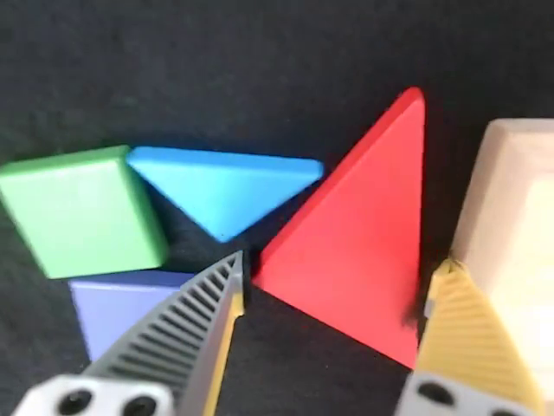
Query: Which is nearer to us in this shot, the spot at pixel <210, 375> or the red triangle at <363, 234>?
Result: the spot at pixel <210, 375>
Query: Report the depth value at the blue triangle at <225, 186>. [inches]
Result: around 4 inches
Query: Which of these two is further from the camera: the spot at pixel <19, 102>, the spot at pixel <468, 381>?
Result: the spot at pixel <19, 102>
